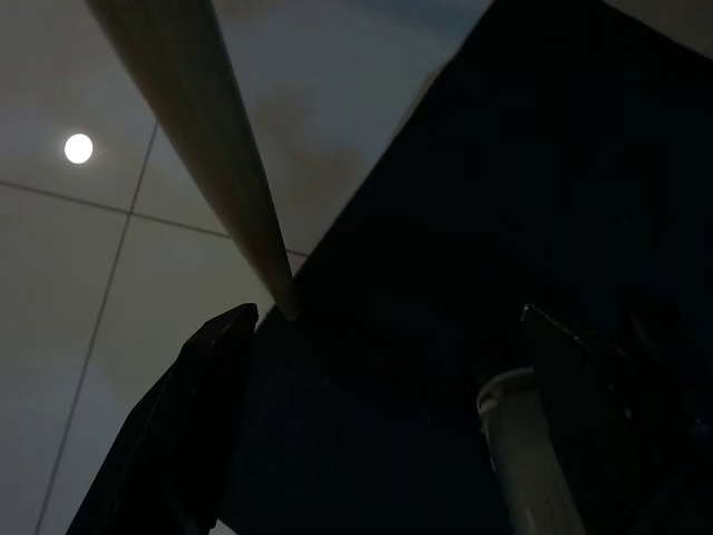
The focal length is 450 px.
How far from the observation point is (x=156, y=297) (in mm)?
689

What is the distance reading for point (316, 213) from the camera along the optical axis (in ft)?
2.25

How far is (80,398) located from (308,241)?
1.392 ft

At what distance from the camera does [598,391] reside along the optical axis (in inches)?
3.05

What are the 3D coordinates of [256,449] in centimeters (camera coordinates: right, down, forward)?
(-15.0, 25.8, 64.6)

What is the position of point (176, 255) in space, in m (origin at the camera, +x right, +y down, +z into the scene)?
(-0.286, -0.024, 0.695)

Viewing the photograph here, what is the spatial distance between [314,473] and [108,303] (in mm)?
409

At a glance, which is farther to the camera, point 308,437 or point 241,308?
point 308,437

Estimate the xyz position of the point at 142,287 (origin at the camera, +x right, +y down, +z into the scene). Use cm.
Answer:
(-34.0, 2.4, 69.3)

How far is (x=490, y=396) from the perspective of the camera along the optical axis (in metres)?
0.31

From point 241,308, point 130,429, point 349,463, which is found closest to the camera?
point 130,429

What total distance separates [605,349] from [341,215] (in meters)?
0.61

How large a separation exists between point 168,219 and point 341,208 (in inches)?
10.84

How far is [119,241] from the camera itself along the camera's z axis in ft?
2.32

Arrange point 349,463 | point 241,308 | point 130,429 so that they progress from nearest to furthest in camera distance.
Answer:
point 130,429
point 241,308
point 349,463

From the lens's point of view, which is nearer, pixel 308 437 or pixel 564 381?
pixel 564 381

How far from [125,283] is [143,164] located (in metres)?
0.20

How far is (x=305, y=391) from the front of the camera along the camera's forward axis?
2.125ft

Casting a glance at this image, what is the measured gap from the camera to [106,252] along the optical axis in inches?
27.76

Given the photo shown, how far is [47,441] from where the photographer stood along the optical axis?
2.221 ft

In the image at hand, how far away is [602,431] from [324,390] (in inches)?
23.45

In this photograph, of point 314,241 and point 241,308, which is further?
point 314,241

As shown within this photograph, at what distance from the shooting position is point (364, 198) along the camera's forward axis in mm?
681
